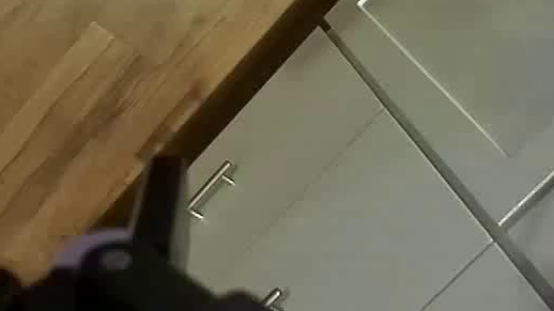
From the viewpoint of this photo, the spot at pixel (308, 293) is 37.2 in away.
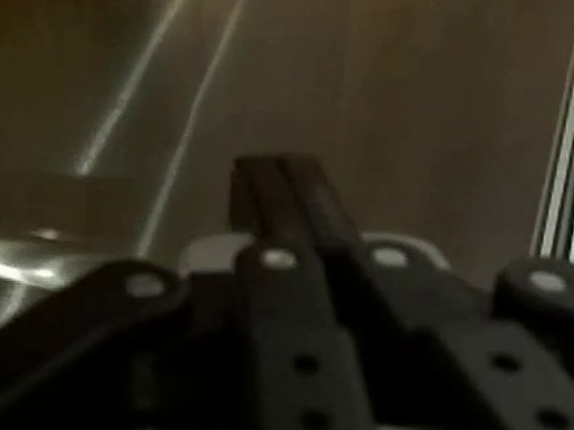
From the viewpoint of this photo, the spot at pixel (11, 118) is 36.7 in away.
